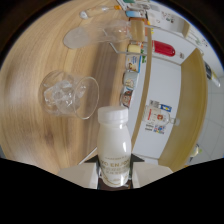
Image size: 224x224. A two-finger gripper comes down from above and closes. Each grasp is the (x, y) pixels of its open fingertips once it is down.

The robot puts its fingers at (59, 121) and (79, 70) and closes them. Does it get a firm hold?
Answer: Yes

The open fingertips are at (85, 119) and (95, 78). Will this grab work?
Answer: No

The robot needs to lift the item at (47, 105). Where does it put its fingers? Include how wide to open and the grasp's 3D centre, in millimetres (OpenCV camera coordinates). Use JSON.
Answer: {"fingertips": [[66, 123], [76, 67]], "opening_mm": 90, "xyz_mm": [-64, -26, 120]}

